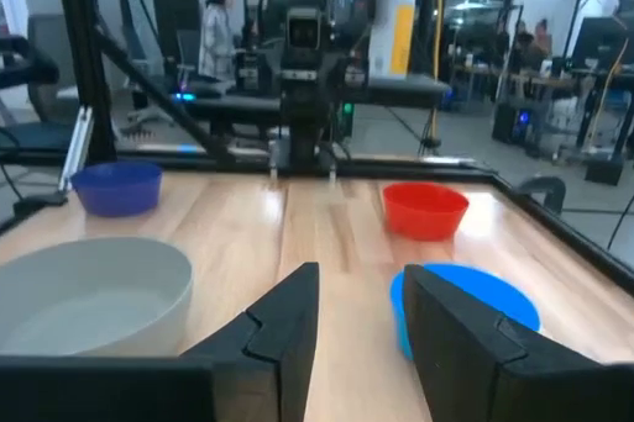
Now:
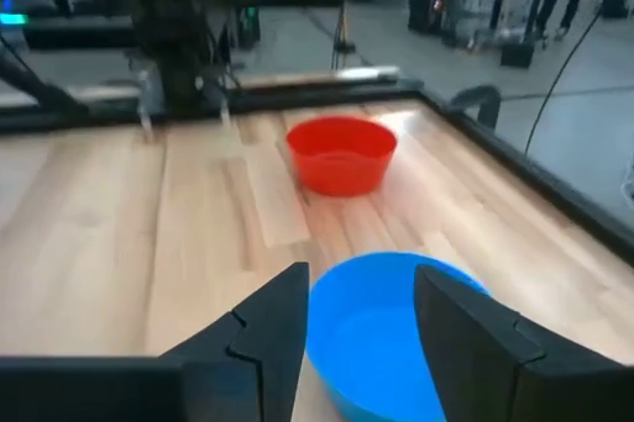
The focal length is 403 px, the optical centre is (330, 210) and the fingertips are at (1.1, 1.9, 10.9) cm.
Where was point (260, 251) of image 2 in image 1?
[355, 263]
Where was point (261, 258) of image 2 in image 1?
[356, 267]
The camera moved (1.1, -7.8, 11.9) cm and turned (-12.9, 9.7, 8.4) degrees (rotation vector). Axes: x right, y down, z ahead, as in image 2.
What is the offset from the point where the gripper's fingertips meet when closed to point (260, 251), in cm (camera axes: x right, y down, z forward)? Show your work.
Same point in image 1: (355, 263)
Lens distortion: small
With the camera's turn undone = (355, 263) rotated by (12.9, -9.7, -8.4) degrees = (287, 173)
Parallax in y = 173 − 251 = -78 px
Pixels from centre = 173 − 210 = -37 px
Depth = (focal length × move down − pixels from centre × move ahead) ÷ parallax = (403 × (-7.8) − (-37) × 11.9) ÷ (-78) = (-3143.4 − (-440.3)) ÷ (-78) = -2703.1 ÷ (-78) = 34.7 cm
Right of the camera = (x − centre x) × depth ÷ focal length = (260 − 330) × 34.7 ÷ 403 = -6.0 cm
Down from the camera = (y − centre y) × depth ÷ focal length = (251 − 210) × 34.7 ÷ 403 = 3.5 cm
From the fingertips = (right, down, depth) − fingertips = (-6.0, 3.5, 34.7) − (1.1, 1.9, 10.9) = (-7.1, 1.6, 23.8) cm
Between the fingers? no
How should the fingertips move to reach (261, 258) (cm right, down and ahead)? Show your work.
Same point in image 1: (356, 267)
Lens distortion: small
With the camera's turn undone = (356, 267) rotated by (12.9, -9.7, -8.4) degrees = (289, 177)
Parallax in y = 177 − 258 = -81 px
Pixels from centre = 177 − 210 = -33 px
Depth = (focal length × move down − pixels from centre × move ahead) ÷ parallax = (403 × (-7.8) − (-33) × 11.9) ÷ (-81) = (-3143.4 − (-392.7)) ÷ (-81) = -2750.7 ÷ (-81) = 34.0 cm
Right of the camera = (x − centre x) × depth ÷ focal length = (261 − 330) × 34.0 ÷ 403 = -5.8 cm
Down from the camera = (y − centre y) × depth ÷ focal length = (258 − 210) × 34.0 ÷ 403 = 4.0 cm
From the fingertips = (right, down, depth) − fingertips = (-5.8, 4.0, 34.0) − (1.1, 1.9, 10.9) = (-6.9, 2.1, 23.1) cm
Between the fingers? no
